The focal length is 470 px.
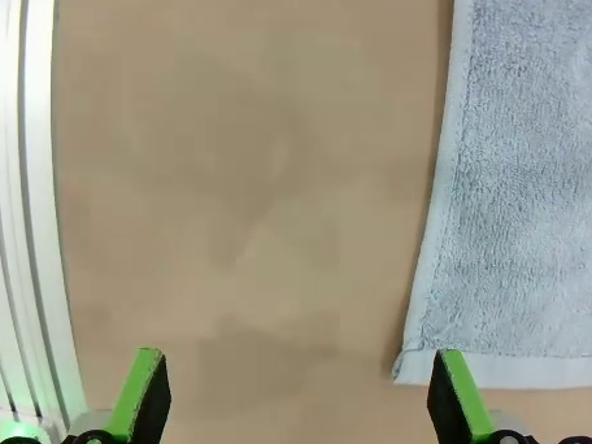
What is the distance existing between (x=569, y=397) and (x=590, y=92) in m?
0.143

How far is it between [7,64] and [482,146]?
32.1cm

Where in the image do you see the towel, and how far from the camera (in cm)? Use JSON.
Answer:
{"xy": [586, 140], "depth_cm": 16.1}

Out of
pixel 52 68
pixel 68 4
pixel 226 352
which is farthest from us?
pixel 52 68

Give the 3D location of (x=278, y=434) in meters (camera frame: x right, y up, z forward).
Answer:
(-0.008, -0.095, 0.195)

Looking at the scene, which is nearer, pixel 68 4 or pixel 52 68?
pixel 68 4

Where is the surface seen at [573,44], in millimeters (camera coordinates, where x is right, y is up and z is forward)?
(108, 70, 152)

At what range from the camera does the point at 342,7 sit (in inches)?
6.01

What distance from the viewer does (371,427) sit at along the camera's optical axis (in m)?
0.194

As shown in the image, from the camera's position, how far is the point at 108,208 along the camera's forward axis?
6.73 inches

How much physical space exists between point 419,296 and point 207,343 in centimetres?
8.7

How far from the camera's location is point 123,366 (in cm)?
18.8

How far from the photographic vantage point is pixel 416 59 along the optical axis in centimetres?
15.7

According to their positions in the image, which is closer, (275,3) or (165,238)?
(275,3)

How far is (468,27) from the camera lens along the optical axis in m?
0.153

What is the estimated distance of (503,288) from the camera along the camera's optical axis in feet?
0.578

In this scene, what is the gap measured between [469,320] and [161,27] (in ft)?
0.538

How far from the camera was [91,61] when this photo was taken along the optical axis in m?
0.157
